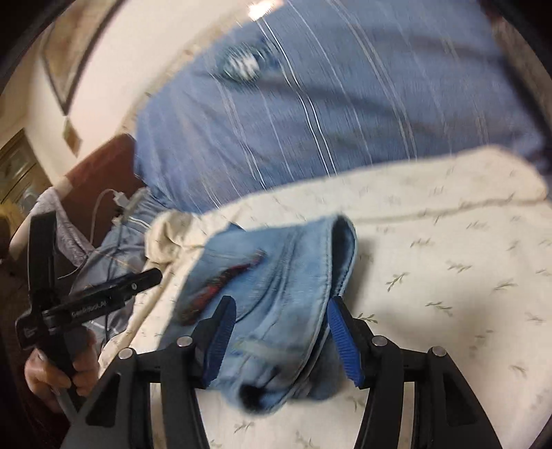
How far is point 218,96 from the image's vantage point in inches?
14.35

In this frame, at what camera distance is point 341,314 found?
0.100m

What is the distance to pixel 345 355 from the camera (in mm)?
83

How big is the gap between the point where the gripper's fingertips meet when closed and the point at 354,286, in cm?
9.5

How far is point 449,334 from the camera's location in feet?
0.372

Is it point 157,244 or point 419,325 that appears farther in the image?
point 157,244

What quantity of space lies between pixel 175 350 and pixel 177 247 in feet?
1.378

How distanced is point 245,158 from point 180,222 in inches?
8.96

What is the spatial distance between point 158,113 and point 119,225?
1.124 feet

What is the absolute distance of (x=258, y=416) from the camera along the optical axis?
136mm

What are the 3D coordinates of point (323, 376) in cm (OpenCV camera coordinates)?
(3.4, 10.2, 13.7)

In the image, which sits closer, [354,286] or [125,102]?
[354,286]

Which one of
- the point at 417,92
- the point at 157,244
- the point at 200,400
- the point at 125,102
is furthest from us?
the point at 125,102

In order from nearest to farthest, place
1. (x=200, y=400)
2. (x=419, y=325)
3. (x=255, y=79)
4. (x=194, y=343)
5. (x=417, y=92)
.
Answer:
(x=194, y=343) → (x=419, y=325) → (x=200, y=400) → (x=417, y=92) → (x=255, y=79)

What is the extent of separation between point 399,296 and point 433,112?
12.00 inches

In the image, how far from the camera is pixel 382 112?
27.0 centimetres

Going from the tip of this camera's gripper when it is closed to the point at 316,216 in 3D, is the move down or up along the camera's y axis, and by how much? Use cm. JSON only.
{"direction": "up", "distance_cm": 7.3}

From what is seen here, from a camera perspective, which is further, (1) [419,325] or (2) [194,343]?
(1) [419,325]

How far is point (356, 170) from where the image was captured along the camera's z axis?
33.1 cm

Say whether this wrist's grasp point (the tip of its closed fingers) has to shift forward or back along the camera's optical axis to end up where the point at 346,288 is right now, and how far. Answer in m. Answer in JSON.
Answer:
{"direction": "forward", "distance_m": 0.065}

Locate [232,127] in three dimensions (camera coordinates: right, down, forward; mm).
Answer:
(-96, -238, 387)

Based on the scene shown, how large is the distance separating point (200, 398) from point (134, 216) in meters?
0.558

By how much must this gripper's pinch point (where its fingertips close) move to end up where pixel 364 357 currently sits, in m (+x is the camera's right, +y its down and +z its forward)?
(0.032, 0.008, -0.061)

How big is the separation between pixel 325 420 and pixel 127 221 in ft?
2.155

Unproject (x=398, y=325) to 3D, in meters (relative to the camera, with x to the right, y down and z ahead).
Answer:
(0.098, 0.068, 0.144)

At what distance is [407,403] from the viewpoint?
3.64 inches

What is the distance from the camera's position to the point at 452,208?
0.182 meters
